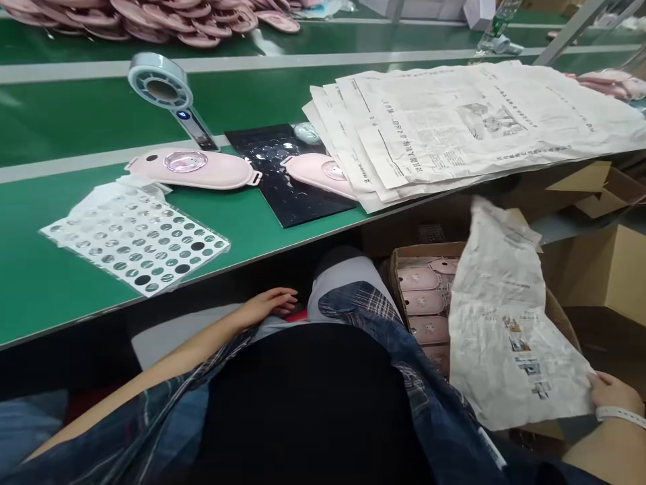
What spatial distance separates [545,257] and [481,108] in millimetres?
1270

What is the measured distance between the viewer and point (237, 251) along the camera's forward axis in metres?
0.345

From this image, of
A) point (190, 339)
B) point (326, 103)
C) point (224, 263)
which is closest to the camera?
point (224, 263)

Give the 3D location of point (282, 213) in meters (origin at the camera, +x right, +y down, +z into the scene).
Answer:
(-0.063, -0.064, 0.366)

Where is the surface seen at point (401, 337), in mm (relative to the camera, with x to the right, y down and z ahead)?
(122, 194, 309)

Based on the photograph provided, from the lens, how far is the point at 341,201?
0.368 m

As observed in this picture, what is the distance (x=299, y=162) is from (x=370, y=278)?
0.353 m

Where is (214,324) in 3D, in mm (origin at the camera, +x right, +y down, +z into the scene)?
(-176, 180, 397)

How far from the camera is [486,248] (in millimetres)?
395

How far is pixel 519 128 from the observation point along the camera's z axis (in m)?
0.314

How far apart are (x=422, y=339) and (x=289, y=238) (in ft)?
1.806

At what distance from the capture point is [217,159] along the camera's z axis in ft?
1.238

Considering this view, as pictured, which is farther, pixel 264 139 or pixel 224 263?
pixel 264 139

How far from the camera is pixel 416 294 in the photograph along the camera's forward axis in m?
0.630

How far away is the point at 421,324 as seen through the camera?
594mm

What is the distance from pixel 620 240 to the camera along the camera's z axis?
666mm

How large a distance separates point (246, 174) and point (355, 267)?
1.099ft

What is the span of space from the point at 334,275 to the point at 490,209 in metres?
0.408

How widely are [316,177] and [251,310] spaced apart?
1.090 feet

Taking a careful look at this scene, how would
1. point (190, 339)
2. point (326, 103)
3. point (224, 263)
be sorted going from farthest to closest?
point (326, 103), point (190, 339), point (224, 263)

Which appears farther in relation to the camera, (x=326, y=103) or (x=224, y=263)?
(x=326, y=103)

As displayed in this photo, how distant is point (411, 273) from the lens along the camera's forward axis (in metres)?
0.656

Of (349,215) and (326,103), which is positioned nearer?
(349,215)
